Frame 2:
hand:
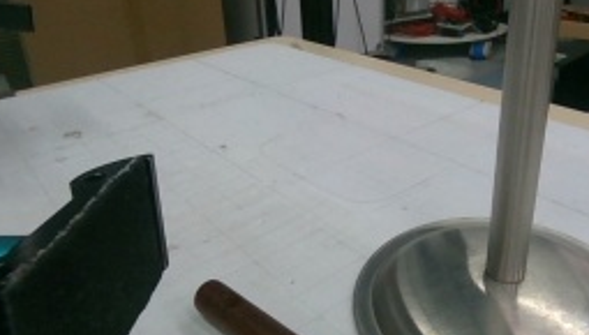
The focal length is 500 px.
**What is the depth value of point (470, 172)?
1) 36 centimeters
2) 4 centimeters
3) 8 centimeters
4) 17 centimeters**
1

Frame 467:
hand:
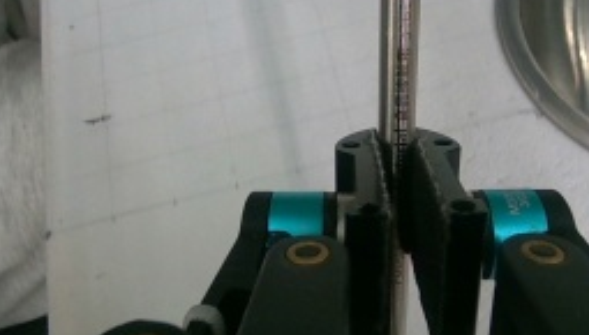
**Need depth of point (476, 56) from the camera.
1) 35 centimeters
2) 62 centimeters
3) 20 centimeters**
3

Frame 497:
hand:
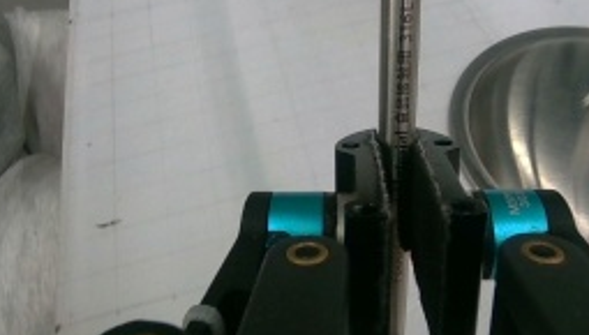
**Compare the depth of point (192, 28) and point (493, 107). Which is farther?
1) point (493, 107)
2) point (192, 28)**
2

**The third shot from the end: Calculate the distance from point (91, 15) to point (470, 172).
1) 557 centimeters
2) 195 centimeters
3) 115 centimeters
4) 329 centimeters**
2

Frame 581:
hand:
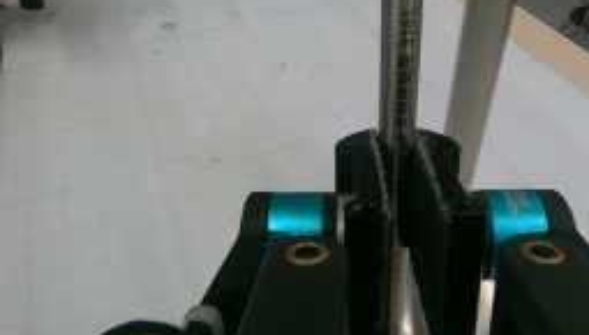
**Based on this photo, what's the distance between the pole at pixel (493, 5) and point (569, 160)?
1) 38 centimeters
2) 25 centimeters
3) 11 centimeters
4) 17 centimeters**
2

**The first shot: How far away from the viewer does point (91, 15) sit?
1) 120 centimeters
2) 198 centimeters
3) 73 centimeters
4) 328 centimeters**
2

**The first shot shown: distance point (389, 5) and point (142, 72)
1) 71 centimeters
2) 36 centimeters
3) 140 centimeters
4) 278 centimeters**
4

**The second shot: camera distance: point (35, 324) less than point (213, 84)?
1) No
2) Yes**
1

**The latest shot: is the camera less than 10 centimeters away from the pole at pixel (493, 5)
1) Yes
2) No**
2

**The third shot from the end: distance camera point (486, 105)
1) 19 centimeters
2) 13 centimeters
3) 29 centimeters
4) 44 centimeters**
1

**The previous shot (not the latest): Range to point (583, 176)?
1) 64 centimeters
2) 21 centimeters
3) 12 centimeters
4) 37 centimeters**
2

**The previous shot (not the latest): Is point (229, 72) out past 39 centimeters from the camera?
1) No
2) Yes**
1

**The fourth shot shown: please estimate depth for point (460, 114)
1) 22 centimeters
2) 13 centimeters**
1

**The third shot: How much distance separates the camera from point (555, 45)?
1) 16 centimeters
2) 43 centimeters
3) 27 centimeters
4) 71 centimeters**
3

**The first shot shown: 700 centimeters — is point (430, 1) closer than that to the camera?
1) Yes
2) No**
1

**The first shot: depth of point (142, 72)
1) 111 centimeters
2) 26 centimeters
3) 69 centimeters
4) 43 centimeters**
3

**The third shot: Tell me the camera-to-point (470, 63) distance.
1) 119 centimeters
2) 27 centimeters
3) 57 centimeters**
2

